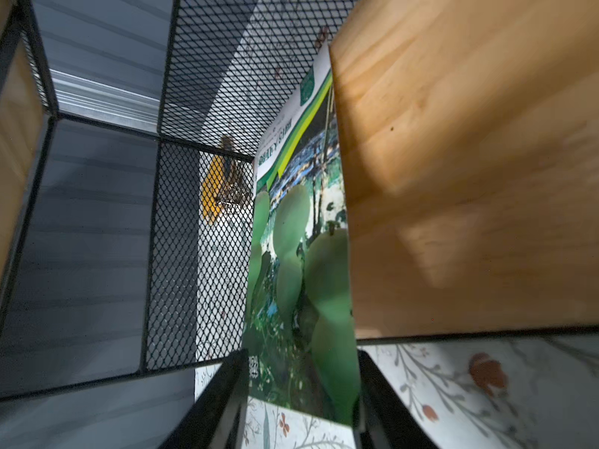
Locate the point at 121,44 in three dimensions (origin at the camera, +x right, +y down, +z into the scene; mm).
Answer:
(-288, -273, 404)

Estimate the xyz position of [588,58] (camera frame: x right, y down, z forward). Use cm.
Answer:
(7.1, -3.8, 6.1)

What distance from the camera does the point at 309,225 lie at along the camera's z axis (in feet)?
0.422

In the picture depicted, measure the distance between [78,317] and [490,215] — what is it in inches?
21.42

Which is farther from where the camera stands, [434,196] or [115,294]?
[115,294]

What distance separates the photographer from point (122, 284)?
445 millimetres

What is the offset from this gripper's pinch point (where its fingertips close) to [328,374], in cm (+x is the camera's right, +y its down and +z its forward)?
(1.0, 0.4, -0.1)

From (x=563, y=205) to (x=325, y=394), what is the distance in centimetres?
9.2

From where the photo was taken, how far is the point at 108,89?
0.483 metres

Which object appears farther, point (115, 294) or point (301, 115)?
point (115, 294)

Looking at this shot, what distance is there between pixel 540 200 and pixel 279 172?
0.138 m

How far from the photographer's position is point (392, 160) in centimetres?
10.7

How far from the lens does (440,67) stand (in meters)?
0.092

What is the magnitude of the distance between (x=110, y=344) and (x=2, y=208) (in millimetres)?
384

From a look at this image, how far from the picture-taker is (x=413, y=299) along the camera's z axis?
0.097m

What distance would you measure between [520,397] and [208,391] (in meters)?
0.095

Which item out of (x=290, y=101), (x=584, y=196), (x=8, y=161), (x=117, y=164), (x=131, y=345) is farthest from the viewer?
(x=117, y=164)

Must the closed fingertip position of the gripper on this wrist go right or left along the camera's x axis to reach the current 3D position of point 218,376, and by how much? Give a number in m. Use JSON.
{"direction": "left", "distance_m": 0.025}

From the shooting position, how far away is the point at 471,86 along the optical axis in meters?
0.083

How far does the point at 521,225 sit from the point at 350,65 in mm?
107

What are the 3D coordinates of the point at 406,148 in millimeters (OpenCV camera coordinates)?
(44, -29, 102)

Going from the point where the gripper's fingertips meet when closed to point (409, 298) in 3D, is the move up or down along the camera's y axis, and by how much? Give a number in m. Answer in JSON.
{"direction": "up", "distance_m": 0.022}

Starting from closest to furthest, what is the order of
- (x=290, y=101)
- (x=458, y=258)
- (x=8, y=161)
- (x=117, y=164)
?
(x=458, y=258) < (x=8, y=161) < (x=290, y=101) < (x=117, y=164)

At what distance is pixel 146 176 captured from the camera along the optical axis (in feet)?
1.694

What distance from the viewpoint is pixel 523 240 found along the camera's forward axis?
71 millimetres

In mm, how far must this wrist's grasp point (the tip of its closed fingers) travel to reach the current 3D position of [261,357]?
49

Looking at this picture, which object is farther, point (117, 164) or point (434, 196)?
point (117, 164)
